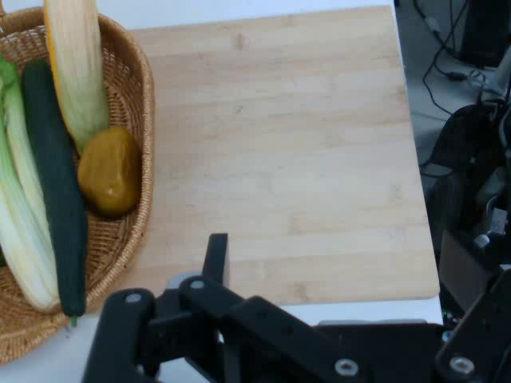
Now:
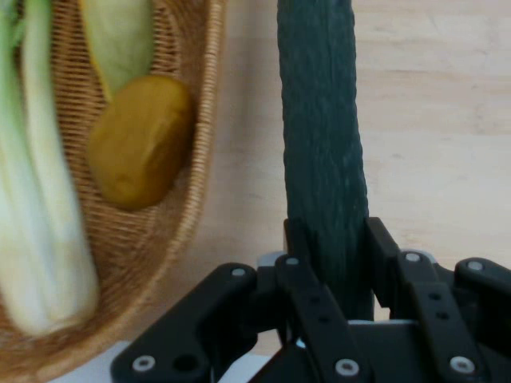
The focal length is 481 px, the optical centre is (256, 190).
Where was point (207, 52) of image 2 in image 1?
[144, 112]
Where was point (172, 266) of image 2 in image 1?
[135, 244]
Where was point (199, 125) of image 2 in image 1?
[143, 156]
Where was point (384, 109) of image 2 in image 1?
[268, 137]
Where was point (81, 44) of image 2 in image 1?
[61, 123]
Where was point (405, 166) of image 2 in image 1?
[285, 170]
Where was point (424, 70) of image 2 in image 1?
[290, 109]
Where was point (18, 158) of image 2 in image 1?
[26, 196]
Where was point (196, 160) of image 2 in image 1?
[144, 177]
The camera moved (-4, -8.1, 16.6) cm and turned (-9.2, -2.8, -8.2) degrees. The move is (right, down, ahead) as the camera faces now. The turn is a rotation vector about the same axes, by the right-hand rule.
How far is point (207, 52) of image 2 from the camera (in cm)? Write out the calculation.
Match in image 1: (144, 112)
Lens distortion: small
Corrected for the turn = (144, 112) rotated by (9.2, 2.8, 8.2) degrees = (183, 17)
Parallax in y = 17 − 52 = -35 px
Pixels from centre = 17 − 190 = -173 px
Depth = (focal length × move down − pixels from centre × move ahead) ÷ parallax = (481 × (-8.1) − (-173) × 16.6) ÷ (-35) = (-3896.1 − (-2871.8)) ÷ (-35) = -1024.3 ÷ (-35) = 29.3 cm
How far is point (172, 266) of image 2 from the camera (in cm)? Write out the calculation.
Match in image 1: (135, 244)
Lens distortion: small
Corrected for the turn = (135, 244) rotated by (9.2, 2.8, 8.2) degrees = (159, 151)
Parallax in y = 151 − 266 = -115 px
Pixels from centre = 151 − 190 = -39 px
Depth = (focal length × move down − pixels from centre × move ahead) ÷ parallax = (481 × (-8.1) − (-39) × 16.6) ÷ (-115) = (-3896.1 − (-647.4)) ÷ (-115) = -3248.7 ÷ (-115) = 28.2 cm
